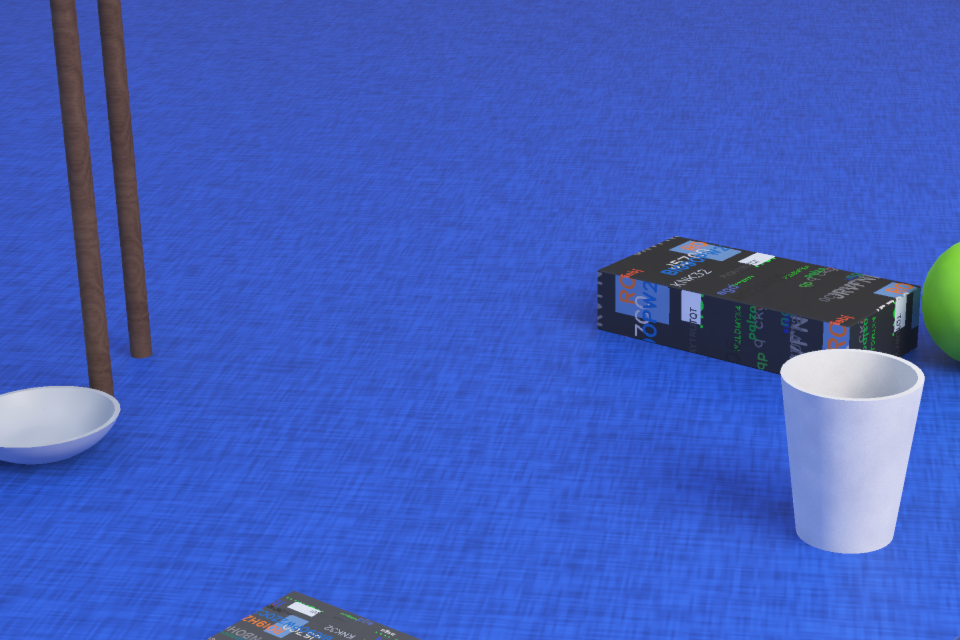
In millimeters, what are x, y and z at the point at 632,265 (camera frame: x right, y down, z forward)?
(97, -35, 1168)

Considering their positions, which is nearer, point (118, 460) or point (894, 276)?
point (118, 460)

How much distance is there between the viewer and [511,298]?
1.24 meters

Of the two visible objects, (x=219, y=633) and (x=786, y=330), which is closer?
(x=219, y=633)

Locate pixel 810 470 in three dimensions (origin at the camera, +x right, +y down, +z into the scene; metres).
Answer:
(0.156, 0.071, 0.868)

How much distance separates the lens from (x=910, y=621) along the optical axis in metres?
0.82

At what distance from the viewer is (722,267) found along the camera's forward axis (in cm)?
116.0

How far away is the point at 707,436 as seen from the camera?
1013mm

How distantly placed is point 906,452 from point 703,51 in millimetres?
1171

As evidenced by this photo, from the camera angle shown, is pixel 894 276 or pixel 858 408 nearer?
pixel 858 408

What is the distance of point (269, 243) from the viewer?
1.37 metres

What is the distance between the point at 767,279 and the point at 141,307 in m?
0.39

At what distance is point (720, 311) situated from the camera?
1.11 metres

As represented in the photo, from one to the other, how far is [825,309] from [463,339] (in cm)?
23.0

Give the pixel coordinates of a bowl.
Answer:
(53,422)

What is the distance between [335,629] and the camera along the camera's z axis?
795 mm

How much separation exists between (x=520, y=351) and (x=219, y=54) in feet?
3.25

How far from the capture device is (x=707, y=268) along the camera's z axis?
1159 mm
